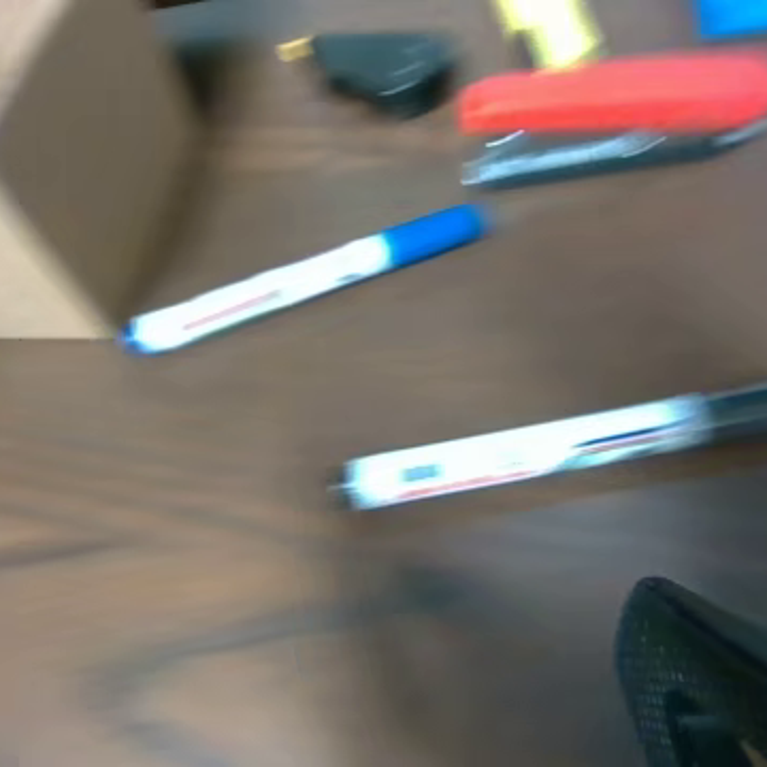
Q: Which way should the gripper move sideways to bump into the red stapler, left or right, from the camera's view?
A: Right
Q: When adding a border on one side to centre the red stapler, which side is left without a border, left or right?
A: Left
